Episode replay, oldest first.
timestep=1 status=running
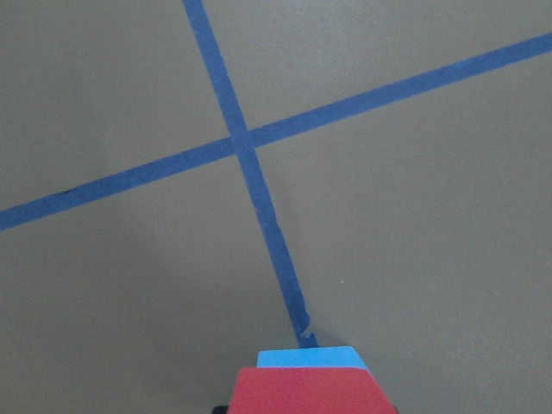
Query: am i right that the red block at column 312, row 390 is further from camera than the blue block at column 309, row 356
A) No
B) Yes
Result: A
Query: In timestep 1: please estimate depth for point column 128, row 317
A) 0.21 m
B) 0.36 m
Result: A
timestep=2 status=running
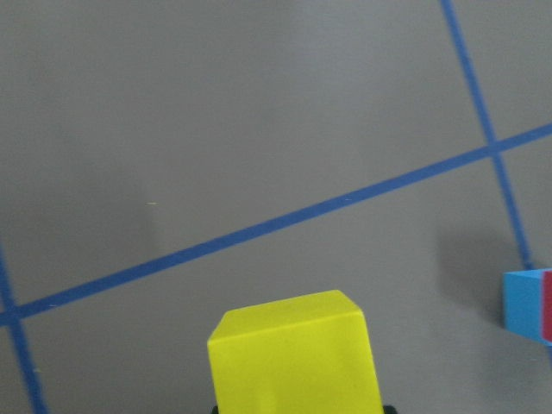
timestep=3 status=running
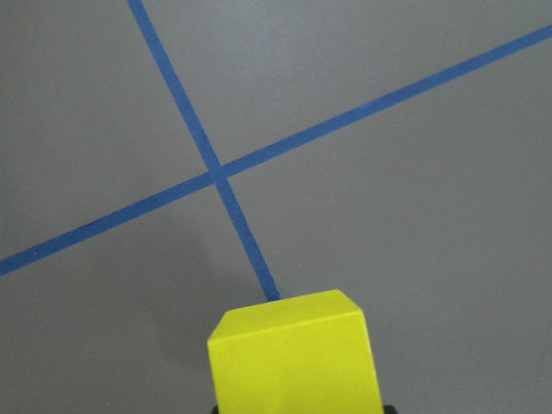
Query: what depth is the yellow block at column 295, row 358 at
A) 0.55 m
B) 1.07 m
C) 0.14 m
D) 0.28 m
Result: C
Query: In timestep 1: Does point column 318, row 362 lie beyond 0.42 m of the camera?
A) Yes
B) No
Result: B
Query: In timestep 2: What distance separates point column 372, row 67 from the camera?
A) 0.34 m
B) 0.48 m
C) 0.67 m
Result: A
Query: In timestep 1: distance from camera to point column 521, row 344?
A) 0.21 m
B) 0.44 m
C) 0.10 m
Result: A
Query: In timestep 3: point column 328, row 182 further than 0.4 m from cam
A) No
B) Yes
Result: A
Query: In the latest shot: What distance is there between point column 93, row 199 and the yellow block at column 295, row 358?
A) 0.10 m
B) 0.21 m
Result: B
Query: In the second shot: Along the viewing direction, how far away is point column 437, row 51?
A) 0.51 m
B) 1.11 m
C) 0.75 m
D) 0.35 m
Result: D
